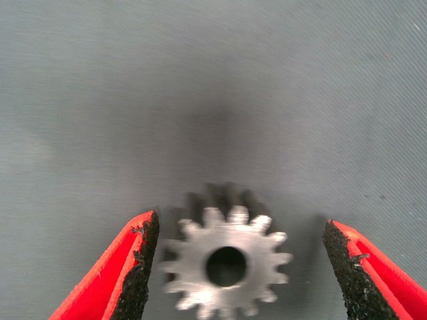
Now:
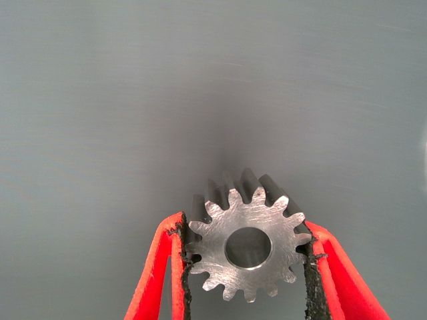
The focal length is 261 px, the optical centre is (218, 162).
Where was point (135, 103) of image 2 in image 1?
[349, 21]
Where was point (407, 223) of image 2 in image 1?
out of view
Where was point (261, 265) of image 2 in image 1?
moved
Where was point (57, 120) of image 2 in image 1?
[221, 32]
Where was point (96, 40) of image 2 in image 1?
out of view
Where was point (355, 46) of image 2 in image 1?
out of view
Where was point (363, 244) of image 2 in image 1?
out of view
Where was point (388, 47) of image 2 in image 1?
out of view
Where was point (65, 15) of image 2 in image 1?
out of view
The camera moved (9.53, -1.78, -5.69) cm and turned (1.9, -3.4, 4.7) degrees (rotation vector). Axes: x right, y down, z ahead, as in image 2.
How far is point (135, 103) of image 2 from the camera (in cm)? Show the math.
Same point in image 1: (349, 21)
Lens distortion: small
Without the rotation = (349, 21) rotated by (-1.9, 3.4, -4.7) degrees = (354, 17)
Disparity in x = 354 - 135 = 219 px
Pixels from centre = 354 - 218 = 136 px
Depth = (focal length × move right - pixels from centre × move ahead) / disparity = (261 × 9.53 - 136 × (-5.69)) / 219 = (2487.33 - (-773.84)) / 219 = 3261.17 / 219 = 14.9 cm
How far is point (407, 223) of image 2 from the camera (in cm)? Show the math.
Same point in image 1: out of view, so can't triangulate
Depth ≈ 17.2 cm
